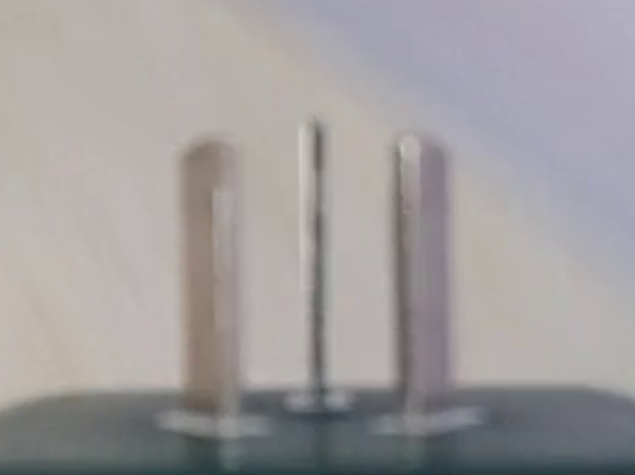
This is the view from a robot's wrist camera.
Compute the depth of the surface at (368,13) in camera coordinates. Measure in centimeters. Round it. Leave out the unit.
57
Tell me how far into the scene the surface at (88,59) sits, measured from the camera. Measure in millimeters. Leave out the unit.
503
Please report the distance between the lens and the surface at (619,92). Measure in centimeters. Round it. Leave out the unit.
52
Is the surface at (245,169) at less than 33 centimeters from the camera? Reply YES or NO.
NO
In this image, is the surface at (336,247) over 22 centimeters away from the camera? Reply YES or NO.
YES
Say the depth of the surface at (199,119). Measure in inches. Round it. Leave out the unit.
20
